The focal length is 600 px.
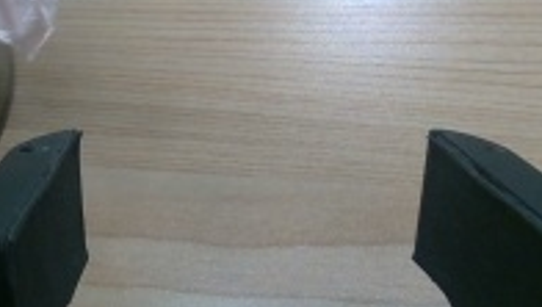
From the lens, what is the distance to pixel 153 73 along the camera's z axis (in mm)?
168

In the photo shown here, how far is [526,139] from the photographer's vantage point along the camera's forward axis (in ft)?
0.517

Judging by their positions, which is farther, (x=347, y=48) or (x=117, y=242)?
(x=347, y=48)

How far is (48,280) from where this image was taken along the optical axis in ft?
0.261

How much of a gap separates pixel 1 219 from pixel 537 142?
0.434 feet

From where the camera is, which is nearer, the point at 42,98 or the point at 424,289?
the point at 424,289

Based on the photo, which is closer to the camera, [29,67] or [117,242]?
[117,242]

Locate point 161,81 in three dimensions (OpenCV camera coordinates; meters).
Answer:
(-0.031, -0.020, 0.166)

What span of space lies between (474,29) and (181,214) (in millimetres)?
103

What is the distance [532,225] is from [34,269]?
0.201 ft

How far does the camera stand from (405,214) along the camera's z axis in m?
0.144

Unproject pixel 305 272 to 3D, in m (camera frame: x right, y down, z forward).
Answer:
(0.007, 0.026, 0.134)

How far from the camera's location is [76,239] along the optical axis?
9.4 centimetres

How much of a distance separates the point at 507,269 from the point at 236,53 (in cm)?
11.0

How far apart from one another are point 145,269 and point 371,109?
0.238ft

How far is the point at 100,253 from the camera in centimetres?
13.4

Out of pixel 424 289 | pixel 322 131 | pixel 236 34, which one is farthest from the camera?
pixel 236 34

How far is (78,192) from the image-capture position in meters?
0.097

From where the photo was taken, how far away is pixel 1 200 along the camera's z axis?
7.4cm

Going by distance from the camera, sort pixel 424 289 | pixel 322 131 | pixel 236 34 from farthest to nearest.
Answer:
pixel 236 34 → pixel 322 131 → pixel 424 289

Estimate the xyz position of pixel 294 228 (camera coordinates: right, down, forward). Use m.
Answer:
(0.005, 0.017, 0.140)

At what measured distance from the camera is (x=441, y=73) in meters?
0.171

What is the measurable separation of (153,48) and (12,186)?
10.2 centimetres
